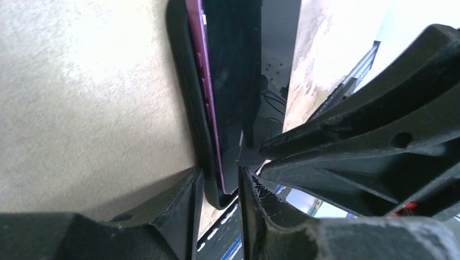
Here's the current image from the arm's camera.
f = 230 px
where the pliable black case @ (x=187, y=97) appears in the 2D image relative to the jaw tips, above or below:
above
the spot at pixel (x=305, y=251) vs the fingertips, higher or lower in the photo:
lower
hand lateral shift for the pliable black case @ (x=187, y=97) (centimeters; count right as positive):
-1.5
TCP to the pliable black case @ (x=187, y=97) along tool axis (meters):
0.009
